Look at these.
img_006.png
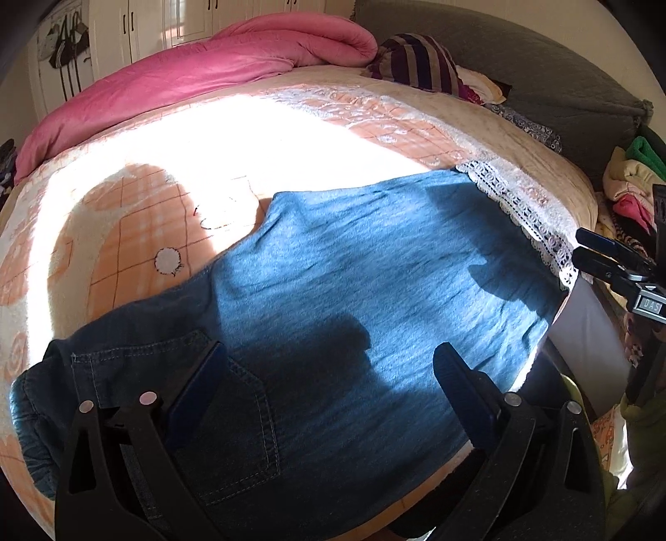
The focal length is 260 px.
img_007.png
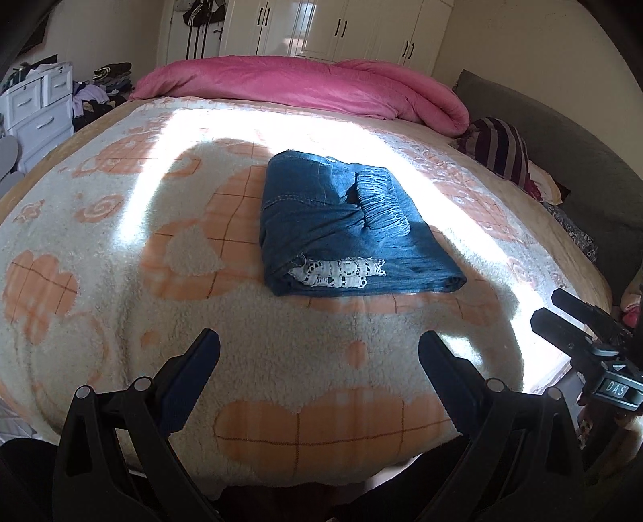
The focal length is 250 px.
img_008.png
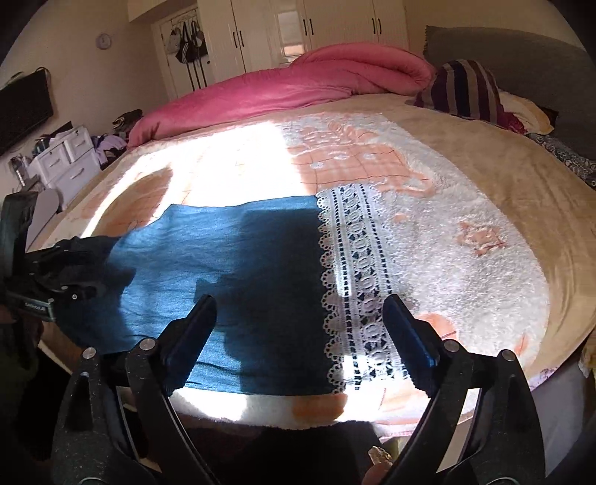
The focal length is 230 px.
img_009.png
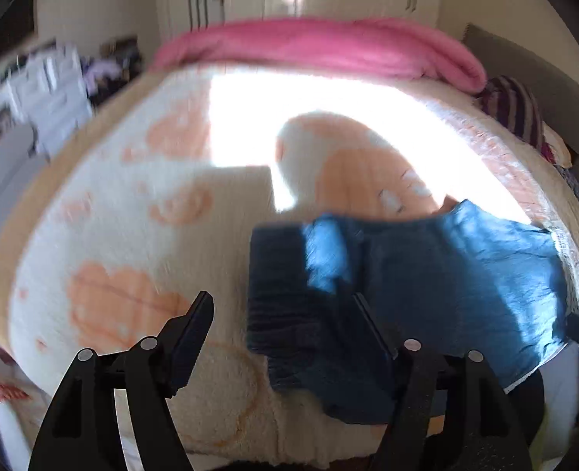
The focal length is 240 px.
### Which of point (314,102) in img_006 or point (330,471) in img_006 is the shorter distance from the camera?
Point (330,471) in img_006

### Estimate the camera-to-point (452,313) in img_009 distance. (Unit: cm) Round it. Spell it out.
Sixteen centimetres

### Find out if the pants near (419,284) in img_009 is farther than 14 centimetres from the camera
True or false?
True

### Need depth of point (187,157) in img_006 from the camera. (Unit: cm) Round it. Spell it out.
Twenty-eight centimetres

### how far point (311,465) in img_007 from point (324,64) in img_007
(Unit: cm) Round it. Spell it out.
One hundred forty-two centimetres

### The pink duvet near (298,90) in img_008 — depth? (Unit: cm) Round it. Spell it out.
Seventy-eight centimetres

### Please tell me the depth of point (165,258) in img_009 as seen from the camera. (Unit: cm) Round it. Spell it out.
Nineteen centimetres

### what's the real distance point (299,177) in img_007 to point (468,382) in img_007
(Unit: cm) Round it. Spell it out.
Twenty-one centimetres

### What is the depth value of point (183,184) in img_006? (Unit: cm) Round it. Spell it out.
Twenty-four centimetres

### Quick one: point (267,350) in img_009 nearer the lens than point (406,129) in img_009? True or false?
True

